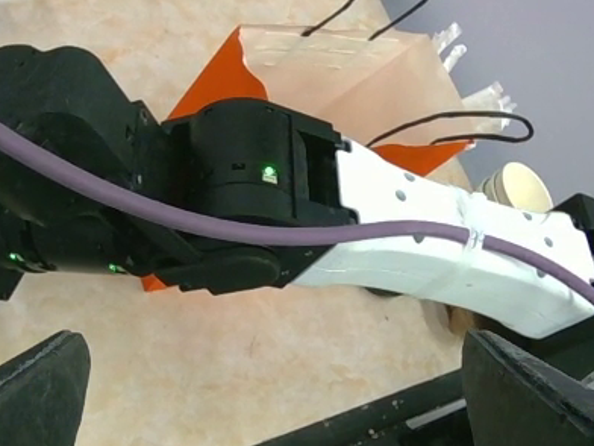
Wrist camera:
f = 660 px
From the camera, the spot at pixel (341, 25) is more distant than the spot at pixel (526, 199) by 22.0 centimetres.
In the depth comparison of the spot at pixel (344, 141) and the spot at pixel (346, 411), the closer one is the spot at pixel (344, 141).
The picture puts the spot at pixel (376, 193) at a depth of 31.9 centimetres.
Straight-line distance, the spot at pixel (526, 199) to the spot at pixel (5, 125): 69.4 centimetres.
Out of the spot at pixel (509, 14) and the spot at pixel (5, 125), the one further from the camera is the spot at pixel (509, 14).
